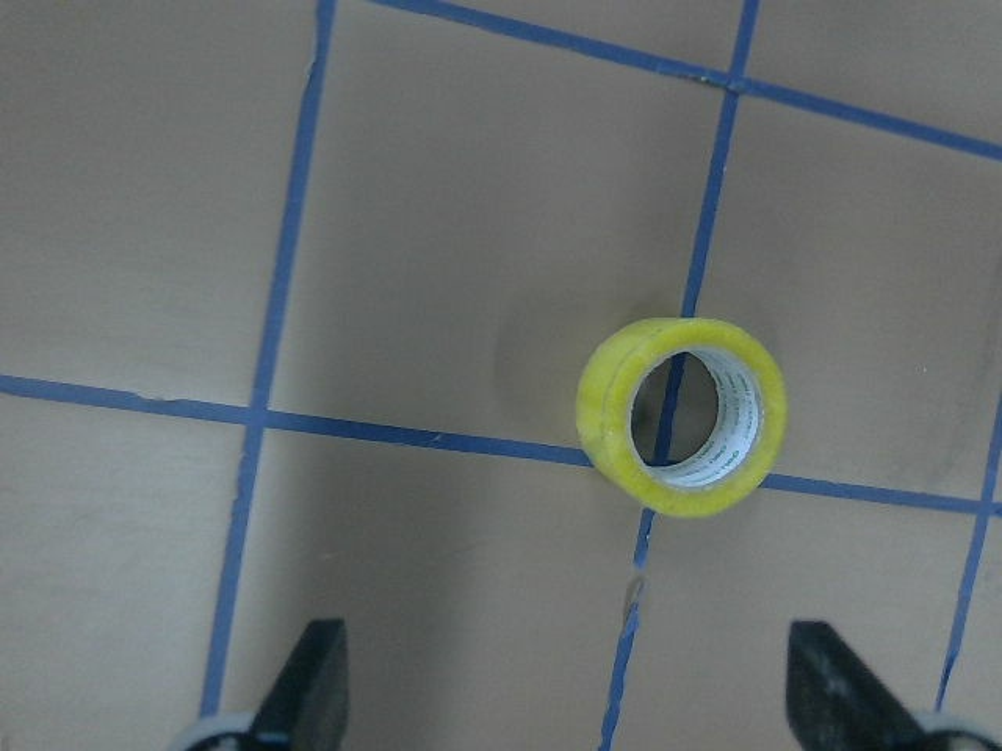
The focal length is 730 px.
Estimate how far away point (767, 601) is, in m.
0.479
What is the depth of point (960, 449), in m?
0.497
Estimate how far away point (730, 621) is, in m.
0.475
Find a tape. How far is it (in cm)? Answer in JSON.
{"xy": [700, 485], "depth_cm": 41.2}
